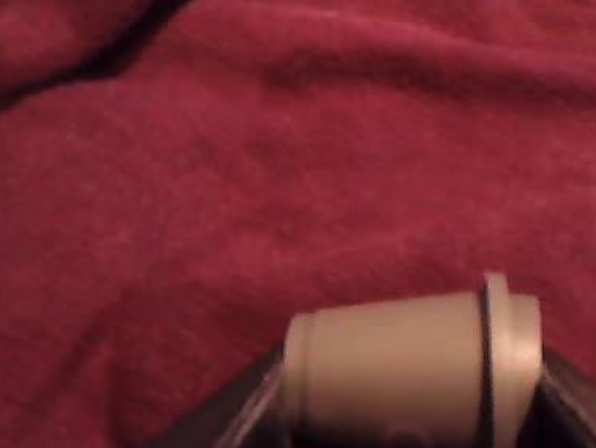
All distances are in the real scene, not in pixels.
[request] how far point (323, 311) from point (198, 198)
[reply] 4.3 cm
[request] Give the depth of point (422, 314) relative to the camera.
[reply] 11.9 cm
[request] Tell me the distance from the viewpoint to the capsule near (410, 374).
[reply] 11.3 cm
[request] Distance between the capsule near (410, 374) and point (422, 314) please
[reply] 1.1 cm
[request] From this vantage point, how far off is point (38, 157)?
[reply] 15.9 cm
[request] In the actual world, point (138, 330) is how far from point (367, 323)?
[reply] 4.4 cm
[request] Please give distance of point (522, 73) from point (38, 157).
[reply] 11.4 cm
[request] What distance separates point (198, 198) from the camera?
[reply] 15.4 cm
